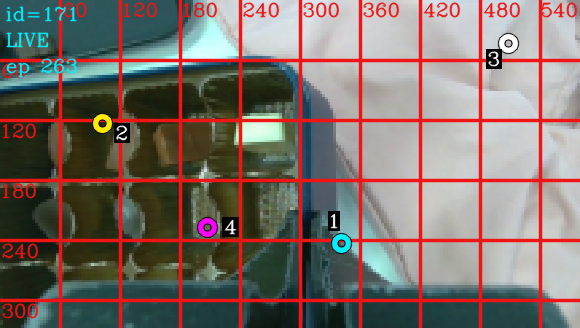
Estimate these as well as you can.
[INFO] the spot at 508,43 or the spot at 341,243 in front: The spot at 341,243.
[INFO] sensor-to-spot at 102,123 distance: 0.215 metres.
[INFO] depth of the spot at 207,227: 0.221 metres.
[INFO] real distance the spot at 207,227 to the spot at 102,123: 0.085 metres.
